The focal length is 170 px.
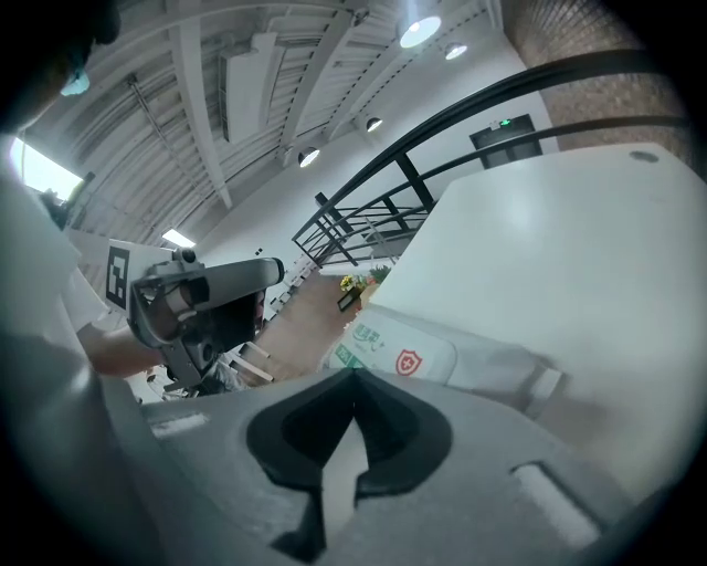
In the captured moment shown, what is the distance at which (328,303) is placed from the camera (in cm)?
239.5

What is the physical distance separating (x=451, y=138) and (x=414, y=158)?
1.404 metres

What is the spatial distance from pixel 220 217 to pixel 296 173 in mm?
2345

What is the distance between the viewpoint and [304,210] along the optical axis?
4296 millimetres

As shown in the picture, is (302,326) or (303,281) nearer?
(302,326)

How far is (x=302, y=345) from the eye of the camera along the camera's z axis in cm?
207.6

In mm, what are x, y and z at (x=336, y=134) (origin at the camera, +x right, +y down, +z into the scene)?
(-615, -4901, 4394)

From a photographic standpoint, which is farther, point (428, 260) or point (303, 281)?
point (303, 281)

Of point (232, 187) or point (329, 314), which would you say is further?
point (232, 187)

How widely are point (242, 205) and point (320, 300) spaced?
3.305 meters

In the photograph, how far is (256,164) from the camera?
3.212m

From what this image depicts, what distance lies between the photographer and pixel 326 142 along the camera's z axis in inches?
168.97

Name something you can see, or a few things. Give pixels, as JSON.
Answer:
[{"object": "red shield label", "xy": [411, 362]}]

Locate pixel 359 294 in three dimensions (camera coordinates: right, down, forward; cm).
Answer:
(5.2, 13.1, 194.8)

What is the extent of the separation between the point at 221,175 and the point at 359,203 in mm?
3756

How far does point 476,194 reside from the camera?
0.955 ft

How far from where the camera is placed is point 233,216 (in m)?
3.443

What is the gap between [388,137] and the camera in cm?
466.3
